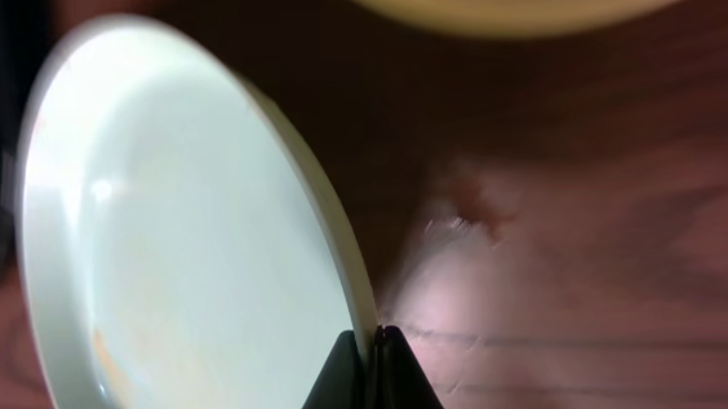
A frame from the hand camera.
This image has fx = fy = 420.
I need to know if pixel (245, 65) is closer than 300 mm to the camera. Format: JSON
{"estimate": true}
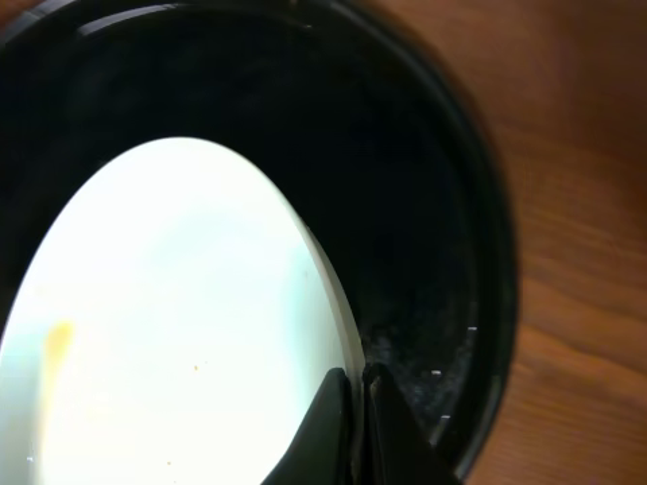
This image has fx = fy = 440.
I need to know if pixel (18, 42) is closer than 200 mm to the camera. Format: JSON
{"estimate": false}
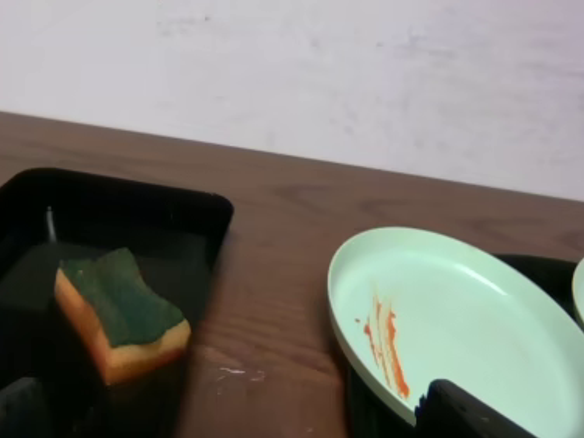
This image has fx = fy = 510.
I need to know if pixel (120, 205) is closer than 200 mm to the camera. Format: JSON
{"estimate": false}
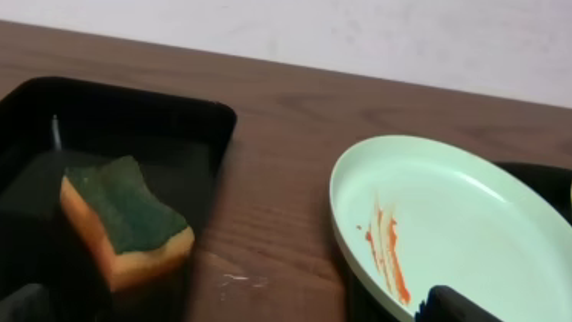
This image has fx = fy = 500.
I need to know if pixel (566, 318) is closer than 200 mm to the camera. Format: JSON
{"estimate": false}
